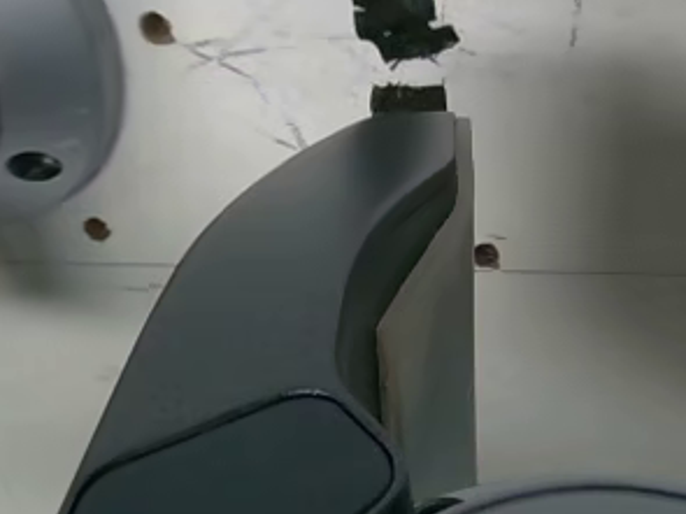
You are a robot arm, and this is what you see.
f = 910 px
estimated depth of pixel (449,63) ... 22.0 centimeters
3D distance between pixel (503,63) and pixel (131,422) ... 16.1 centimeters
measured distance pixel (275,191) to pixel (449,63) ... 12.8 centimeters
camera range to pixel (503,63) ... 21.7 centimeters
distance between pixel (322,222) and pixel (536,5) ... 13.2 centimeters
